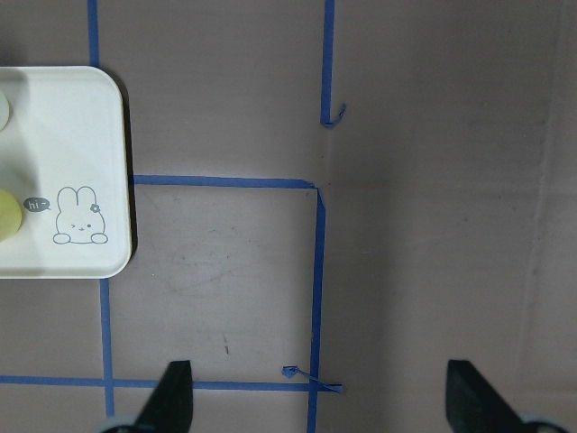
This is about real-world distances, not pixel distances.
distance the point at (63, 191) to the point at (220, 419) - 32 centimetres
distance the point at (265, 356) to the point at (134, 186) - 24 centimetres
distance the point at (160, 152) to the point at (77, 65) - 12 centimetres
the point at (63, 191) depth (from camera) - 45 centimetres
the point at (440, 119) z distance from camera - 44 centimetres
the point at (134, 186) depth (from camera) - 45 centimetres
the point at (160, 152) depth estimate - 45 centimetres
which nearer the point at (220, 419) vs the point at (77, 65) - the point at (77, 65)
